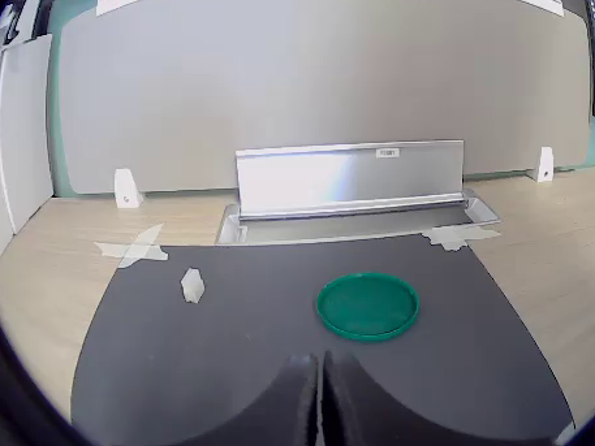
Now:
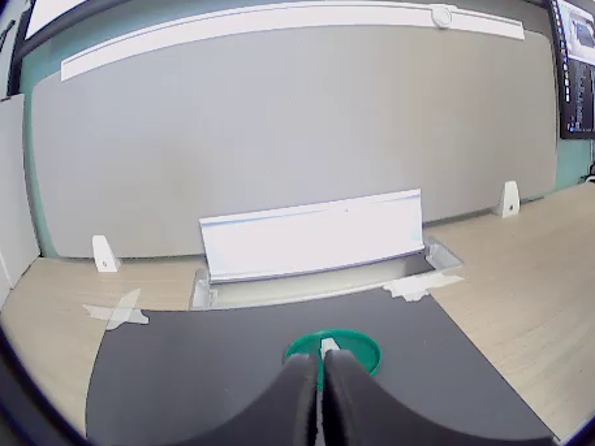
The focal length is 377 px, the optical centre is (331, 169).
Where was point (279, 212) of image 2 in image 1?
[321, 149]
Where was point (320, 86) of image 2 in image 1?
[372, 28]
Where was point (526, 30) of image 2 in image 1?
[565, 9]
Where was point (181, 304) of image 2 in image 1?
[206, 240]
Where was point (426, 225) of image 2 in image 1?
[465, 178]
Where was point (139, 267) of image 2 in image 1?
[164, 201]
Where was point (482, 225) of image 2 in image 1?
[518, 186]
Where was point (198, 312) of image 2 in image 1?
[225, 248]
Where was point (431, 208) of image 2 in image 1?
[471, 162]
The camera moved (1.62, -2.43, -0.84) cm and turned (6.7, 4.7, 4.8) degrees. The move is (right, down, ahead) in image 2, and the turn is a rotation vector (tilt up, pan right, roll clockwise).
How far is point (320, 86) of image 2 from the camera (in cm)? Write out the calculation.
Same point in image 1: (372, 28)
Lens distortion: too large to triangulate
Depth ≈ 49.2 cm
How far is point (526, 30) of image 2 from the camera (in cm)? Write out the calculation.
Same point in image 1: (565, 9)
Lens distortion: too large to triangulate
Depth ≈ 57.0 cm
